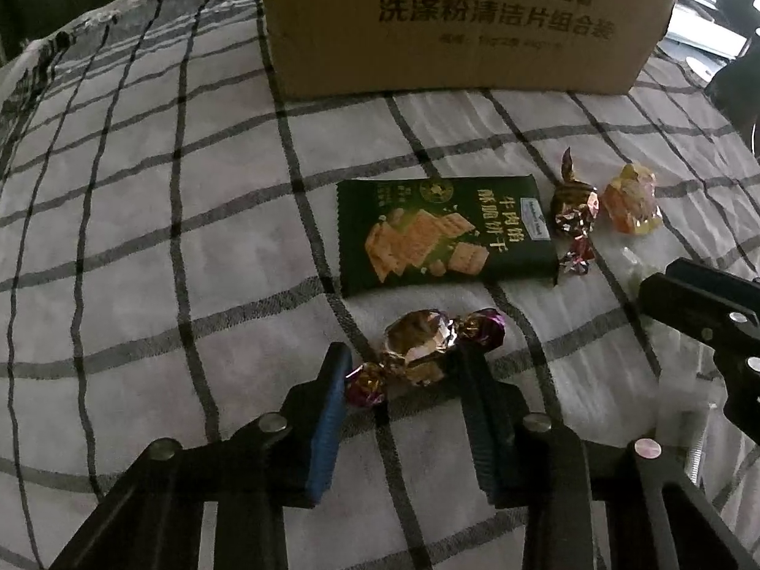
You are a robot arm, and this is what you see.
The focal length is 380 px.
Please tell me the depth of the green cracker packet at column 416, row 229 as seen from the camera. (Unit: cm) Digits only. 14.0
How long does the green cracker packet at column 416, row 229 measure from end to end in cm? Digits only. 8.3
